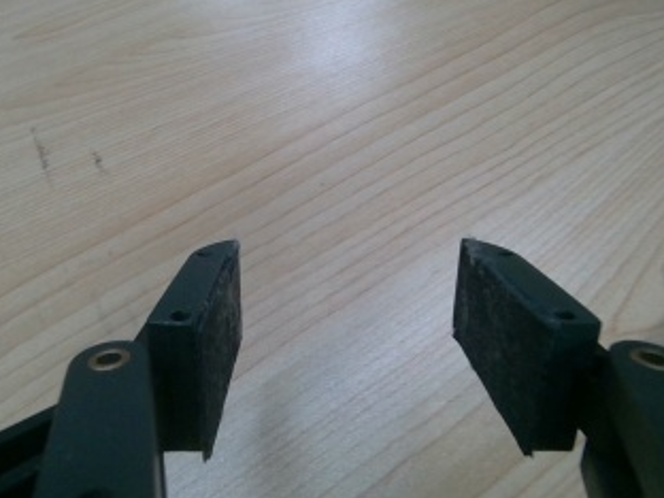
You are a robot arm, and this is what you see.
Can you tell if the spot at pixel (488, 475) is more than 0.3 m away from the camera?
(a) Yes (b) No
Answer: b
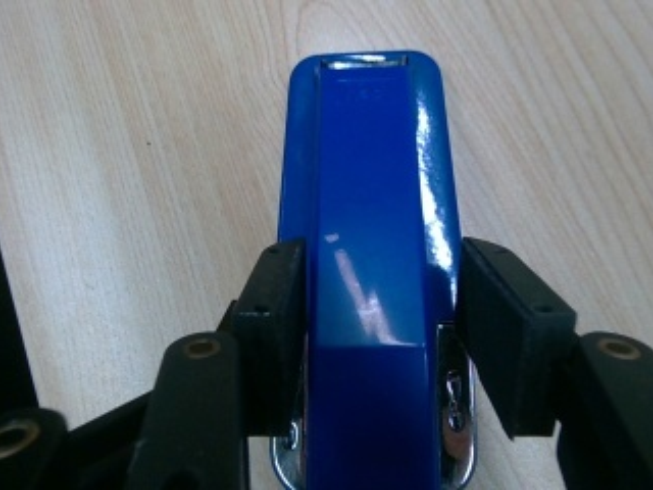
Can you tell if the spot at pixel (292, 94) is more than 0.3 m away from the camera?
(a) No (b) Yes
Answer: a
